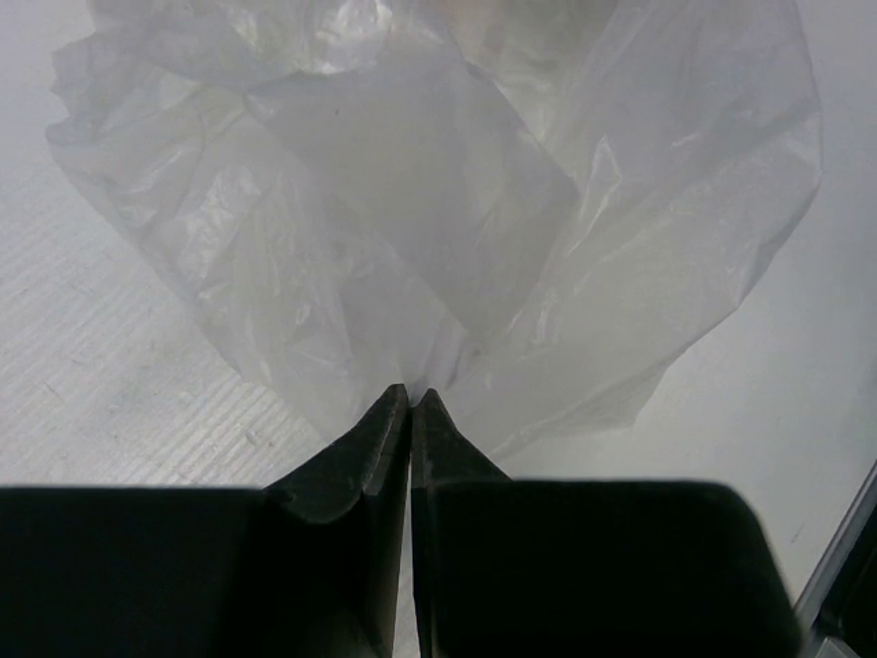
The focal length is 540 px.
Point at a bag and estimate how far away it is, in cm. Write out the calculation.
Location: (452, 207)
Edges: (115, 228), (794, 228)
Span in the image = 794 − 115 = 679 px
Real span ≈ 32.4 cm
Depth = focal length × real span ÷ span in the image = 540 × 32.4 ÷ 679 = 25.8 cm
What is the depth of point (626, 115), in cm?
27.3
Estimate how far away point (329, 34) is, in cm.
24.3
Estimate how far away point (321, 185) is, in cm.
22.8
